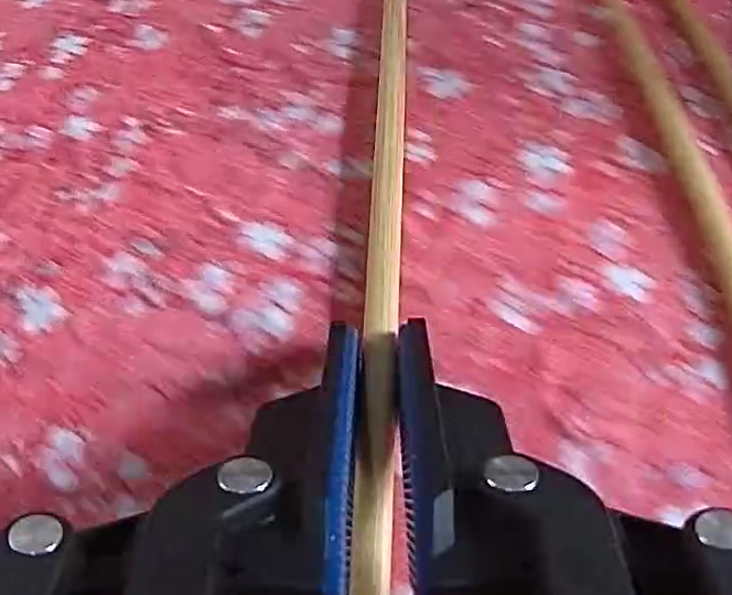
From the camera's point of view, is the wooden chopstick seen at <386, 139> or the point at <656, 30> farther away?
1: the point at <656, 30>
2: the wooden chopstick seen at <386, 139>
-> 1
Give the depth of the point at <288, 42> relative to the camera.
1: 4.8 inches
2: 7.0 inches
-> 2
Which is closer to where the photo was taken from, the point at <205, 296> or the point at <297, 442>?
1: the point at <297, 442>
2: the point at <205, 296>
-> 1
